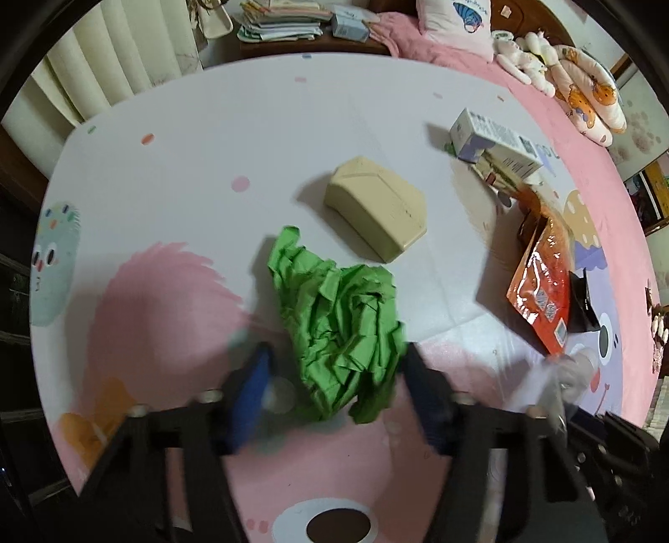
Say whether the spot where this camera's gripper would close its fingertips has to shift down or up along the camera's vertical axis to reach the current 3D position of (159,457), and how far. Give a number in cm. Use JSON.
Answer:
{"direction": "down", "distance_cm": 1.8}

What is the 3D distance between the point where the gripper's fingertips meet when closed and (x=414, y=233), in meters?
0.075

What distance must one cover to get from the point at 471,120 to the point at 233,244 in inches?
7.99

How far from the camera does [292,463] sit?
11.5 centimetres

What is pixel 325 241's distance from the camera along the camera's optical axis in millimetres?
148

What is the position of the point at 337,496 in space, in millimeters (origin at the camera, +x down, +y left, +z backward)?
(125, -3, -112)

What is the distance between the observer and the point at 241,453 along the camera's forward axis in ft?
0.369

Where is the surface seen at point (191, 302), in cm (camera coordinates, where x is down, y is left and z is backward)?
(1.1, 7.9, -12.9)

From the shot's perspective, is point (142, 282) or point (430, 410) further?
point (142, 282)

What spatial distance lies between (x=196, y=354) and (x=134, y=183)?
0.447 ft

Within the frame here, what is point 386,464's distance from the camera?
12.1 cm

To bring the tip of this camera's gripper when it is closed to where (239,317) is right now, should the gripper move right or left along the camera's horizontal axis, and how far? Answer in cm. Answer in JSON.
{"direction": "left", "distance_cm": 5.0}

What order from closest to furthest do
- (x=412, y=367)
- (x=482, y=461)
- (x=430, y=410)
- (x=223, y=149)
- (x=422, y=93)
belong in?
(x=482, y=461) → (x=430, y=410) → (x=412, y=367) → (x=223, y=149) → (x=422, y=93)

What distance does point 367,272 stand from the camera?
0.363 ft

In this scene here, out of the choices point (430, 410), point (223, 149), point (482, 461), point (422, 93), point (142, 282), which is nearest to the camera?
point (482, 461)

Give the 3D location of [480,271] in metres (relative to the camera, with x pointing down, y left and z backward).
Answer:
(-0.008, -0.103, -0.160)

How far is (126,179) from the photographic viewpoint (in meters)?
0.140

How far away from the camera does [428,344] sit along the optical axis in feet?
0.465

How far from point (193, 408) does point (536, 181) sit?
0.331 m

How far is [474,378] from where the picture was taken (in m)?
0.140

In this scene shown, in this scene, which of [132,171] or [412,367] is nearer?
[412,367]

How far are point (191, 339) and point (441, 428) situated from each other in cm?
12.7

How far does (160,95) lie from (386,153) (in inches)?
9.24

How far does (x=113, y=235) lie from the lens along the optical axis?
12.9 centimetres

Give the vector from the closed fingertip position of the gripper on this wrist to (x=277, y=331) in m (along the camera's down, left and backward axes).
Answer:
(-0.009, 0.029, -0.002)

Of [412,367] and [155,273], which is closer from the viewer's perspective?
[412,367]

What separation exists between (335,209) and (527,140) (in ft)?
0.679
